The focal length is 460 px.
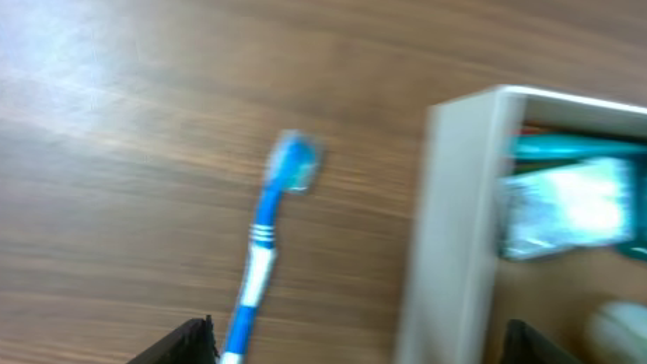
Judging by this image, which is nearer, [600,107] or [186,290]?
[600,107]

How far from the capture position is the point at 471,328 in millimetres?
202

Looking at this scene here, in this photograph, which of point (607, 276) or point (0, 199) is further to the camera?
point (607, 276)

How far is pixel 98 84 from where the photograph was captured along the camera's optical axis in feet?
0.92

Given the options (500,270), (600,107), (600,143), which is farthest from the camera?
(500,270)

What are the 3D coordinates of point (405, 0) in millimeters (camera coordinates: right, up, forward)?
(54, 119, 293)

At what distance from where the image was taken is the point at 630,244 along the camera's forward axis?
0.955ft

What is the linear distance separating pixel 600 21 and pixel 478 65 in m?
0.10

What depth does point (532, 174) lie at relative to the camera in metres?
0.28

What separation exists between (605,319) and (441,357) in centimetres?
14.2

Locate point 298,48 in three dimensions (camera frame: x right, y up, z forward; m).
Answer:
(-0.015, 0.084, 0.289)

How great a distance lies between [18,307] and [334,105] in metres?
0.22

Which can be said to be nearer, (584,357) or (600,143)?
(600,143)

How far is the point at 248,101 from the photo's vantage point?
0.29m

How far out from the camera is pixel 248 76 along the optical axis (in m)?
0.29

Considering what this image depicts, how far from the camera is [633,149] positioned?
0.902 ft

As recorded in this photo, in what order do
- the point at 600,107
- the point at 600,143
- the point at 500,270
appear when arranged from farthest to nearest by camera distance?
the point at 500,270 > the point at 600,143 > the point at 600,107

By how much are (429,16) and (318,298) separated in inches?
7.86

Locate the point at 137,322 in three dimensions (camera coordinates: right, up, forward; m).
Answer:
(-0.114, -0.087, 0.290)

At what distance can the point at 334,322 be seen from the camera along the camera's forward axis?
300 millimetres

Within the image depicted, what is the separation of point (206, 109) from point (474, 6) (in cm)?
18.8

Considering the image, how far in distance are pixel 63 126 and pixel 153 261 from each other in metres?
0.10

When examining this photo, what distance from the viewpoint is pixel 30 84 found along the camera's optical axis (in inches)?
10.91
